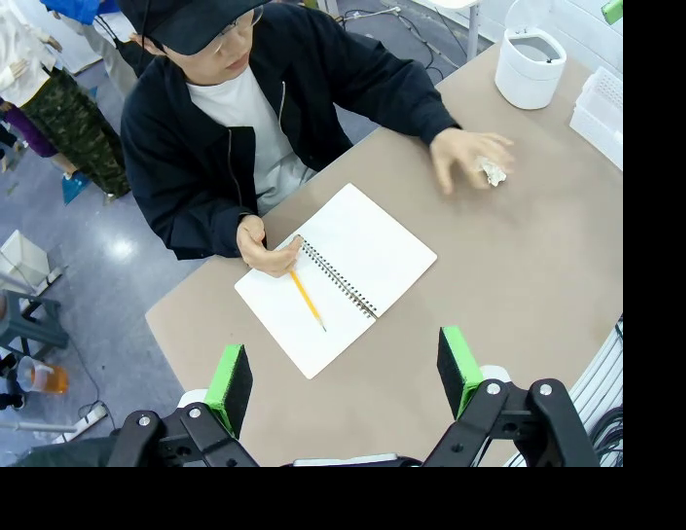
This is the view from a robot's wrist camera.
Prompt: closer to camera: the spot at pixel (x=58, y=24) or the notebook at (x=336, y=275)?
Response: The notebook at (x=336, y=275).

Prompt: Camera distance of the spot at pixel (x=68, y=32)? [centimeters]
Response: ~228 cm.

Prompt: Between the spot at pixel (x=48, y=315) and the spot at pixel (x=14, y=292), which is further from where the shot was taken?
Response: The spot at pixel (x=48, y=315).

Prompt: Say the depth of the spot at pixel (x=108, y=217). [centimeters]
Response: ~189 cm.

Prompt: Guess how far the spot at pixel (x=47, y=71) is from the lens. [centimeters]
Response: ~115 cm.

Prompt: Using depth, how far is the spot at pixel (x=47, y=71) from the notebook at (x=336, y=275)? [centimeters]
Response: ~158 cm.

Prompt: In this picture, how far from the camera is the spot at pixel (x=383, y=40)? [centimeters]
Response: ~207 cm.

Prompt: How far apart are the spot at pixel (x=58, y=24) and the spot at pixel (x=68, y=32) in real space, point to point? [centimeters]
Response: ~14 cm.

